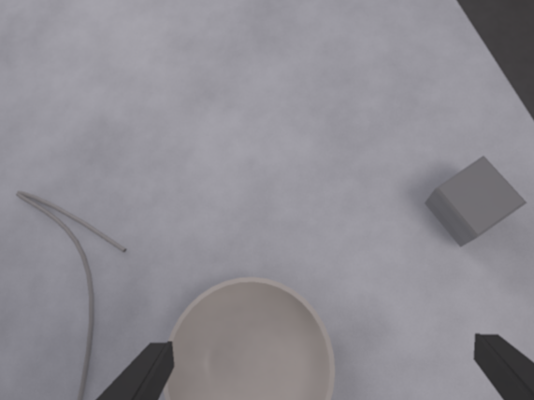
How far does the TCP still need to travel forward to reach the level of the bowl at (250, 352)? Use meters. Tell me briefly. About 0.121 m.
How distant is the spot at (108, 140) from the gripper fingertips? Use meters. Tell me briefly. Close to 0.279 m.
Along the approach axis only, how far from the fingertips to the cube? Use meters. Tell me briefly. 0.118 m forward.
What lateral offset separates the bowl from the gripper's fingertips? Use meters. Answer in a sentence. It's 0.041 m to the left.
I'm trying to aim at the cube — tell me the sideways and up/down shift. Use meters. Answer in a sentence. Move the gripper 0.101 m to the right and 0.027 m up.
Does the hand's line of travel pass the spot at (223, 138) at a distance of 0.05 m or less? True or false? false
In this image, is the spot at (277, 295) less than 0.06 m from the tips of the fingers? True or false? false
